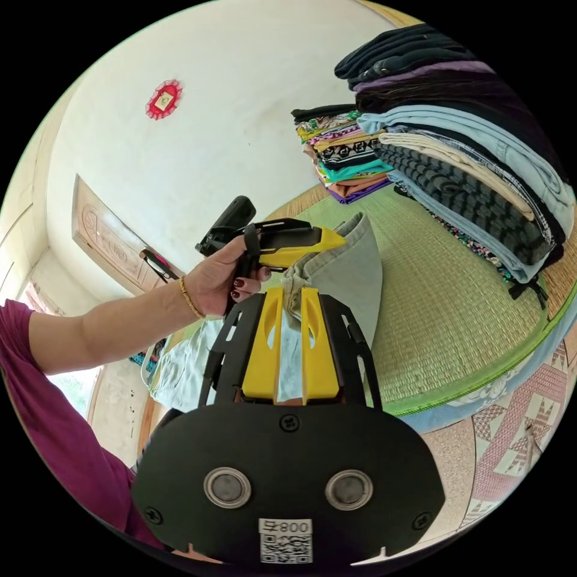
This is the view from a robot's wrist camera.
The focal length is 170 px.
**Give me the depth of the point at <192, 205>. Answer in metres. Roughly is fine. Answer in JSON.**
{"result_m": 0.95}

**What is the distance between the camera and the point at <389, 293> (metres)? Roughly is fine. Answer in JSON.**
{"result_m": 0.26}

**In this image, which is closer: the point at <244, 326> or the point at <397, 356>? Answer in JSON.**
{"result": "point at <244, 326>"}

